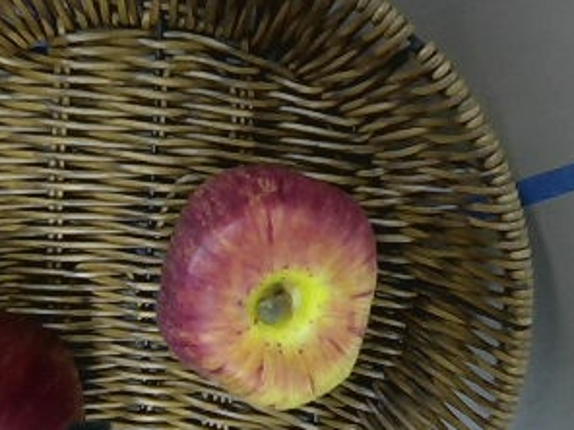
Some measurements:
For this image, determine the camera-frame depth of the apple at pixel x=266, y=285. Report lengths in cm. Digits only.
25.4
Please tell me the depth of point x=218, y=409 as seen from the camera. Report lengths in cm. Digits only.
33.3
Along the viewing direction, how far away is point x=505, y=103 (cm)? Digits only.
30.8
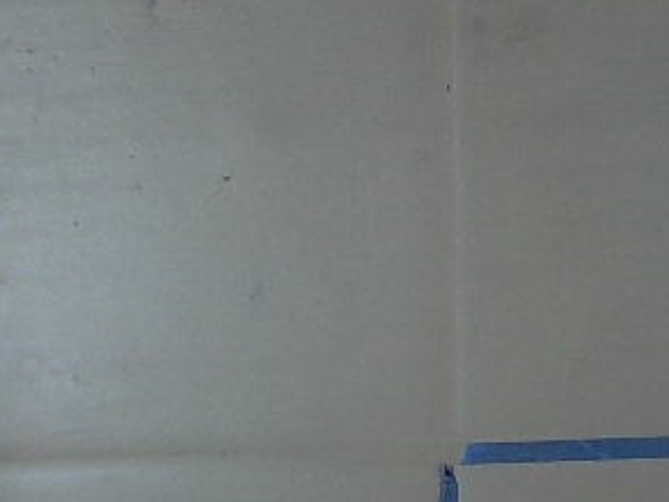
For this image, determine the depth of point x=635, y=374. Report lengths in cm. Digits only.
46.5
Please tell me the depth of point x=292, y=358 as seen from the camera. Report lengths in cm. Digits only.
46.7
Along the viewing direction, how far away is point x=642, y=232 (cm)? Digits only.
44.7
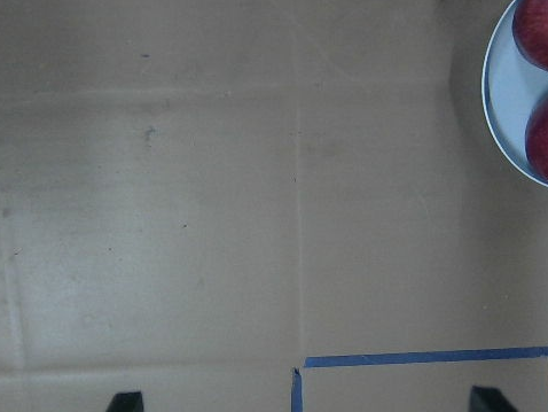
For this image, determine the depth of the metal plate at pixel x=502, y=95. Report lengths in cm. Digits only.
43.1
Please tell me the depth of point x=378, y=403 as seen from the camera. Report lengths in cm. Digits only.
48.0
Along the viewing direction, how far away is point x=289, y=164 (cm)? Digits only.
44.0
